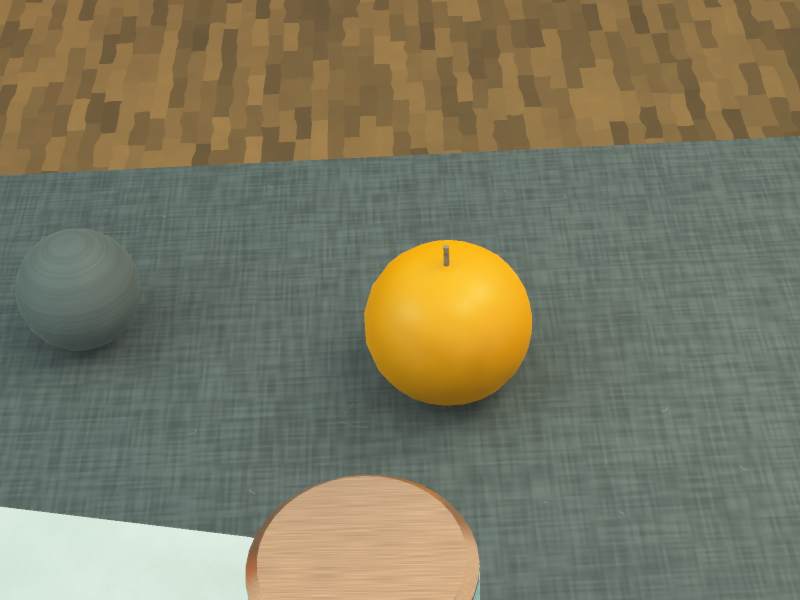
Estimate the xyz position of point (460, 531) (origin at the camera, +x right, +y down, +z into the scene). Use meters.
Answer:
(0.019, 0.074, 0.463)

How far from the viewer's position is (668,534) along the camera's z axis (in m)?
0.596

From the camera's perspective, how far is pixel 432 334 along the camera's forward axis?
1.994 feet

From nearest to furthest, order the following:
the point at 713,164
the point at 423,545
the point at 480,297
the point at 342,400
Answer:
the point at 423,545 < the point at 480,297 < the point at 342,400 < the point at 713,164

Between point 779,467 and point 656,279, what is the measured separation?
12.6 centimetres

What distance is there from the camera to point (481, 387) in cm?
62.3

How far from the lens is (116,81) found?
2.460 metres

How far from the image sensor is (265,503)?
24.26 inches

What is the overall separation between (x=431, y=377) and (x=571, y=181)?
19.5 centimetres

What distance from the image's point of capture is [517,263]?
0.722 meters

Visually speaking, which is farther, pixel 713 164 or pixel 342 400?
pixel 713 164

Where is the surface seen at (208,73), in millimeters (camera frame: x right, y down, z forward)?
(-324, -383, 2467)

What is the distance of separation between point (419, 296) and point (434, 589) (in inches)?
7.41

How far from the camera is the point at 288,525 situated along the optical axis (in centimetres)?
46.8

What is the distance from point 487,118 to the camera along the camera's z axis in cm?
234.1

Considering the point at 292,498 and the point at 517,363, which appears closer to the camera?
the point at 292,498

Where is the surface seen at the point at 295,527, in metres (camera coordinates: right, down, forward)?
(-0.033, 0.073, 0.467)

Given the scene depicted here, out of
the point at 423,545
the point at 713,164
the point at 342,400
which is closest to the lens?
the point at 423,545

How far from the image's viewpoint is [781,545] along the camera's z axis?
0.590 metres

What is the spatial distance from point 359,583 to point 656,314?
0.288m

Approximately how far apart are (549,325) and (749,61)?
1860mm

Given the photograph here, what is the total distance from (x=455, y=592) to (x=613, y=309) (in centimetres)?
27.6
